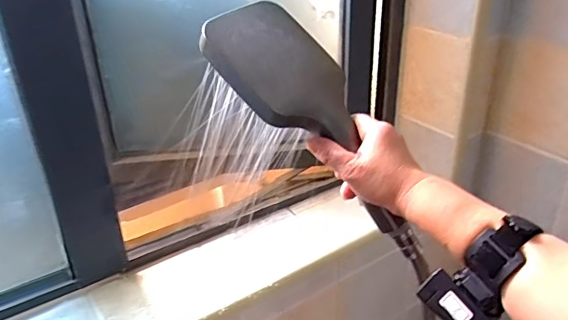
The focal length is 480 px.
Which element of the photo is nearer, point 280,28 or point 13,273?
point 280,28

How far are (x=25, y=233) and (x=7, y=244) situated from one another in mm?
21

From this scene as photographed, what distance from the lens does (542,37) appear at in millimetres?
621

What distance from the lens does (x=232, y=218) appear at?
0.700 meters

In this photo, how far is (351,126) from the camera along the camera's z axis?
0.452 meters

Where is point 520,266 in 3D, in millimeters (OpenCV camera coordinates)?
(168, 76, 340)

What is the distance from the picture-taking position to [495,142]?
2.429 feet

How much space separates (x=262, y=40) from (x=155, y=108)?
35.6 cm

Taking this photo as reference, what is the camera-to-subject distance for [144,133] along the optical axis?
77.6 centimetres

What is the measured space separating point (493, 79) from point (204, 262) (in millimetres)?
491

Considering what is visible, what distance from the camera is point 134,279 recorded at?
24.19 inches

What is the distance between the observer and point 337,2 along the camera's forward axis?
0.725m

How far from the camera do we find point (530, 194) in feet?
2.388

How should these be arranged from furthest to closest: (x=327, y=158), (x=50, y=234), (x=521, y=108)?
(x=521, y=108)
(x=50, y=234)
(x=327, y=158)

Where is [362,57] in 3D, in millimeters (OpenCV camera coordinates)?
(125, -164, 767)

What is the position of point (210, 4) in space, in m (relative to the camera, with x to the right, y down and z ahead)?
(-0.108, -0.230, 0.715)

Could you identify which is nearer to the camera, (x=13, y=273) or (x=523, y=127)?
(x=13, y=273)

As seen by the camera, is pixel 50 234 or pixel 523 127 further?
pixel 523 127

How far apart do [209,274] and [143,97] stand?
306mm

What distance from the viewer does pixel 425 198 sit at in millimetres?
391

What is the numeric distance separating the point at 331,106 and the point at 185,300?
0.302m

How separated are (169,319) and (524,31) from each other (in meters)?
0.583

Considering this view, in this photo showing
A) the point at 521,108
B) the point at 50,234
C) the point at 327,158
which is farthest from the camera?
the point at 521,108
